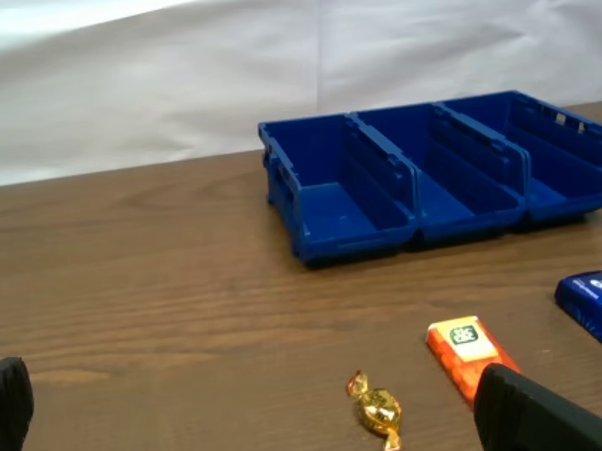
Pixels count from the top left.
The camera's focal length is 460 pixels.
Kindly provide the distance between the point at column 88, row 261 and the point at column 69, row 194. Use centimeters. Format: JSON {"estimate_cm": 15.5}
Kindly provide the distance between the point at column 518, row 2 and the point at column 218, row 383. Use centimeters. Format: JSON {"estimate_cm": 59.8}
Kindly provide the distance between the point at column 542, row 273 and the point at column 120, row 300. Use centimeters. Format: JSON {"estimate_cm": 34.6}
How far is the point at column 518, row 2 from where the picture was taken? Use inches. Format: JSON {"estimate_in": 24.3}
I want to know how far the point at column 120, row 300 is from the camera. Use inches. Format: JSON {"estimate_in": 14.5}
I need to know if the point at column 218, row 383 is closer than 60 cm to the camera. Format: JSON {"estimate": true}
